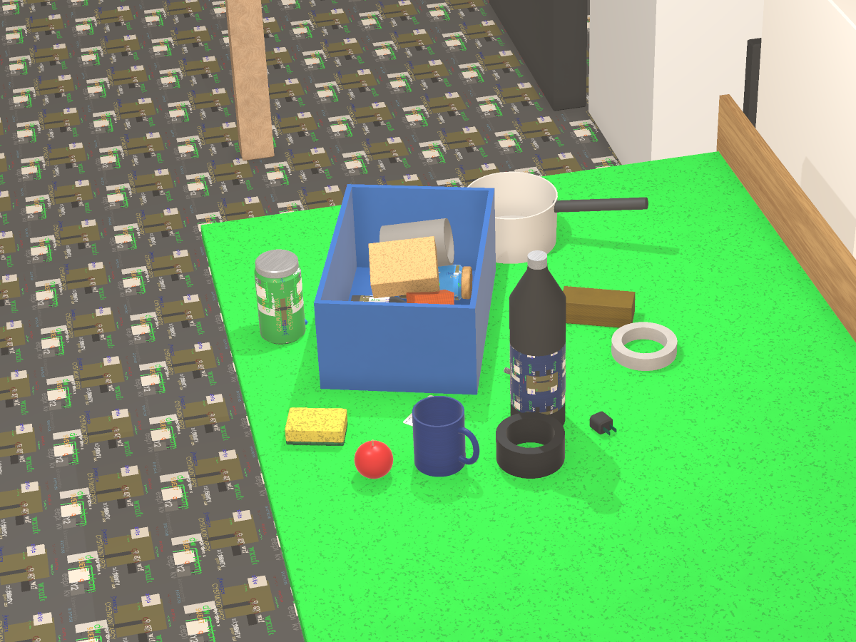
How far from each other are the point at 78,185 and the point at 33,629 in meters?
1.70

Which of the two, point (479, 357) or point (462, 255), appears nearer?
point (479, 357)

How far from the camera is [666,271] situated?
358.1cm

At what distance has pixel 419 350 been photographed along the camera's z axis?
3254 mm

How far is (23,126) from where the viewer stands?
5.53 metres

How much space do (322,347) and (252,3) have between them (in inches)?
79.38

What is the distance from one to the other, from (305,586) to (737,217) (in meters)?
1.25

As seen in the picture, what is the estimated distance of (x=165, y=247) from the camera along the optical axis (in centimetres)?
497.5

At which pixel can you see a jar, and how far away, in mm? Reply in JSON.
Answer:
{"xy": [279, 297], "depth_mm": 3369}

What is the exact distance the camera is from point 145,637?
3.81 metres

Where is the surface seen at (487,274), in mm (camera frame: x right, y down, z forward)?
(101, -78, 3421)

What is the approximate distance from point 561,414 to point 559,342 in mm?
142

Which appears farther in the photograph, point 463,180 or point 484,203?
point 463,180

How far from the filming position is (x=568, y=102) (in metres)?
5.49

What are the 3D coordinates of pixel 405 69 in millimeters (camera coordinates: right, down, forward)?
(-64, -718, 5736)

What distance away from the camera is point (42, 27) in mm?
6045

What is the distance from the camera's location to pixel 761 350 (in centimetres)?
336.9

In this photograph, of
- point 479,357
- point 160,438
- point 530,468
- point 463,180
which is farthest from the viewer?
point 463,180
